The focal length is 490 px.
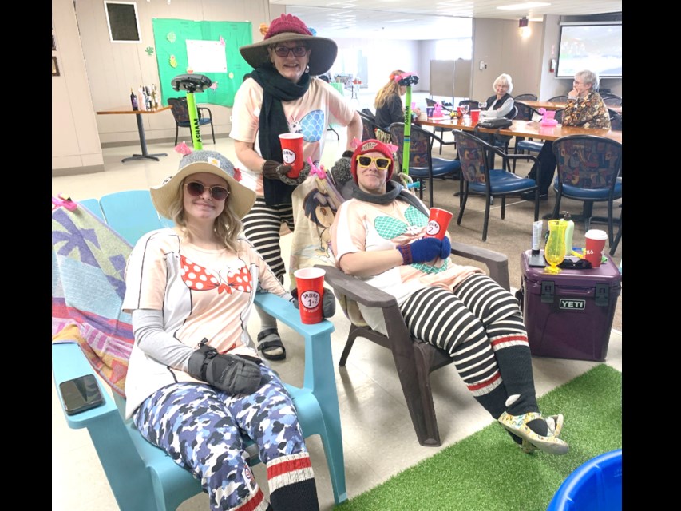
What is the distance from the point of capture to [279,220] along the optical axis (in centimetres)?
231

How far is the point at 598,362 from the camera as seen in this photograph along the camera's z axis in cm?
233

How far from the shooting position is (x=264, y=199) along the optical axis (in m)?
2.23

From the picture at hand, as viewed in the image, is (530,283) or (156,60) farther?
(156,60)

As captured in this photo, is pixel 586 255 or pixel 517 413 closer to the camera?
pixel 517 413

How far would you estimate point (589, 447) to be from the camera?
1.81m

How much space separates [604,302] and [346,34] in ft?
65.7

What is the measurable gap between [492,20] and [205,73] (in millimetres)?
8371

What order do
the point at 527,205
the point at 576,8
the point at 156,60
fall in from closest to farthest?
the point at 527,205 → the point at 156,60 → the point at 576,8

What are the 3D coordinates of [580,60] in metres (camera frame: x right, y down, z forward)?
(6.19, -5.03, 12.56)

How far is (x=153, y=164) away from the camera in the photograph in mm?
7615

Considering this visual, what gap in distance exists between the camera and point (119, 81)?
892 centimetres

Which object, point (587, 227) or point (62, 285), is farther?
point (587, 227)

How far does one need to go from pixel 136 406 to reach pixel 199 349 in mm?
233

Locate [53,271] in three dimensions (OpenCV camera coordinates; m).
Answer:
(-0.95, 0.05, 1.60)

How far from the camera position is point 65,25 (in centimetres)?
636

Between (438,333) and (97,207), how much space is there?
1.41m

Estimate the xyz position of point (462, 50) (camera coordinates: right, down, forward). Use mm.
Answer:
(5769, -9675, 23012)

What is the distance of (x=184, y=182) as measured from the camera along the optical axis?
5.19 ft

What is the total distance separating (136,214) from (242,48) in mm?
889

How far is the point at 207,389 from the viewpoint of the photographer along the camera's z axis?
1.40 m

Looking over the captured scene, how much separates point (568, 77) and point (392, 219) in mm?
13125

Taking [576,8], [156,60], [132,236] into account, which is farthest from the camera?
[576,8]
